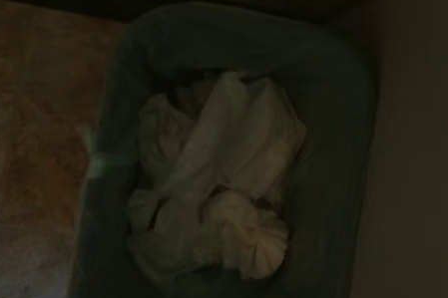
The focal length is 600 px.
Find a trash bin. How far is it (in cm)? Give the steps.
Location: (179, 41)
Edge pixels: (96, 167), (360, 203)
Apparent size = √((360 - 96)² + (203 - 167)²) = 266 px
Physical size ≈ 26.0 cm
Depth = focal length × physical size / apparent size = 600 × 26.0 / 266 = 58.6 cm
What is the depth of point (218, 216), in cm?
79.5
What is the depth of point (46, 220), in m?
0.942
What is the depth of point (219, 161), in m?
0.767
